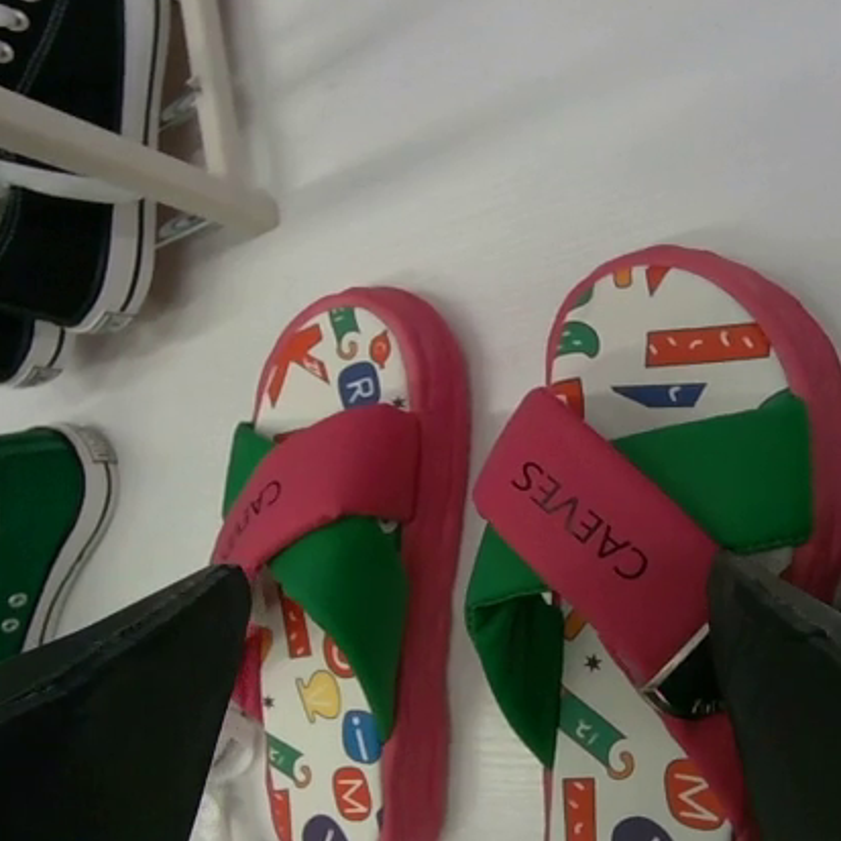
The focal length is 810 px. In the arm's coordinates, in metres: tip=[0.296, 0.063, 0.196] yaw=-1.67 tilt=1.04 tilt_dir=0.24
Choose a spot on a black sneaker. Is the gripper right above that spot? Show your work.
Black sneaker: at (76, 43)
Going straight down, the gripper lands at: (636, 561)
Error right in the image ≈ -0.258 m
Error up in the image ≈ 0.232 m
Image right, in the arm's axes = (cos(yaw), sin(yaw)) = (cos(-1.67), sin(-1.67)) = (-0.099, -0.995)
Image up, in the arm's axes = (-sin(yaw), cos(yaw)) = (0.995, -0.099)
Move = error right * image right + error up * image up = -0.258 * (-0.099, -0.995) + 0.232 * (0.995, -0.099) = (0.256, 0.234) m
Goal = tip + move = (0.296, 0.063) + (0.256, 0.234) = (0.552, 0.297) m
Length of the move = sqrt(0.256^2 + 0.234^2) = 0.347 m
Lined up (within 0.02 m)? 0.347 >= 0.02, so no
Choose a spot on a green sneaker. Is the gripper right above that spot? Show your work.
Green sneaker: at (39, 508)
Going straight down, the gripper lands at: (636, 561)
Error right in the image ≈ -0.341 m
Error up in the image ≈ 0.024 m
Image right, in the arm's axes = (cos(yaw), sin(yaw)) = (cos(-1.67), sin(-1.67)) = (-0.099, -0.995)
Image up, in the arm's axes = (-sin(yaw), cos(yaw)) = (0.995, -0.099)
Move = error right * image right + error up * image up = -0.341 * (-0.099, -0.995) + 0.024 * (0.995, -0.099) = (0.058, 0.337) m
Goal = tip + move = (0.296, 0.063) + (0.058, 0.337) = (0.354, 0.400) m
Length of the move = sqrt(0.058^2 + 0.337^2) = 0.342 m
Lined up (within 0.02 m)? 0.342 >= 0.02, so no
